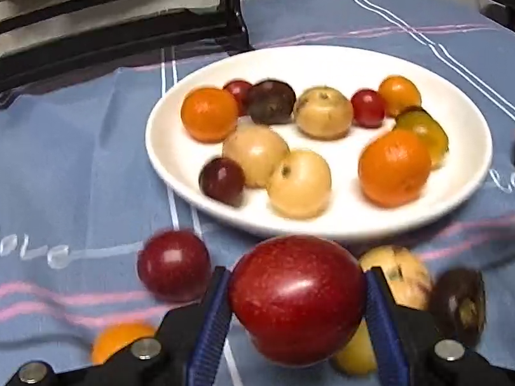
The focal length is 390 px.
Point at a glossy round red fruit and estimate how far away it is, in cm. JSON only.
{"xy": [297, 292], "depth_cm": 10.3}
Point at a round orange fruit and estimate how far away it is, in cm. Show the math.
Location: (393, 169)
Edges: (361, 185), (429, 152)
Size in pixels = √((429 - 361)² + (185 - 152)²) = 76 px
Real size ≈ 4.6 cm
Depth = focal length × real size / size in pixels = 390 × 4.6 / 76 = 23.6 cm
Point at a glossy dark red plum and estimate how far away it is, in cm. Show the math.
Location: (368, 106)
Edges: (365, 89), (371, 128)
Size in pixels = √((371 - 365)² + (128 - 89)²) = 39 px
Real size ≈ 3.1 cm
Depth = focal length × real size / size in pixels = 390 × 3.1 / 39 = 31.0 cm
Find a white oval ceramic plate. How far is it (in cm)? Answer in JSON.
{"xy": [312, 63], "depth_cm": 37.5}
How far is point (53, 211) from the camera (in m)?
0.238
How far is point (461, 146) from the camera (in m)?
0.276
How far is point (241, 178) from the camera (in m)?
0.229
